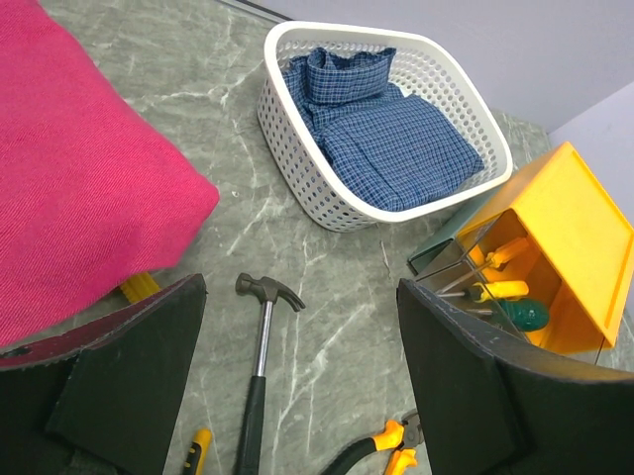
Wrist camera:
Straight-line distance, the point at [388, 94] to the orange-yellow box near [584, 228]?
It's about 29.4 cm.
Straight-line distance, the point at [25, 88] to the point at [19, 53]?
It's about 3.6 cm.
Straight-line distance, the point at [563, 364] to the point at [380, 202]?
It's about 34.4 cm.
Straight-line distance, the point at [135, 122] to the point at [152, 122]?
It's about 9.4 cm.
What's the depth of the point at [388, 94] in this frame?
53.4 cm from the camera.
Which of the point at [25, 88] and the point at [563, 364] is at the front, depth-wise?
Pretty sure it's the point at [563, 364].
